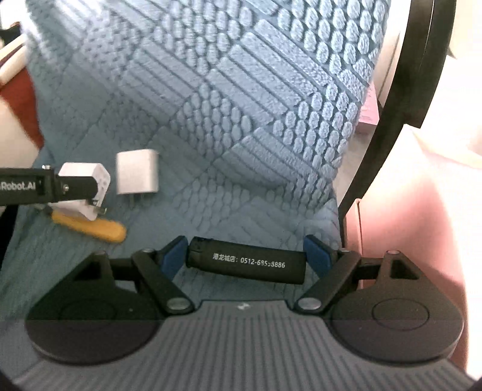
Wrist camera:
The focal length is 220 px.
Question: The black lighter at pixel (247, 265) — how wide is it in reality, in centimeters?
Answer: Probably around 1.8 centimeters.

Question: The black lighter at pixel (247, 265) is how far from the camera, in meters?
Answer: I'd estimate 0.114 meters.

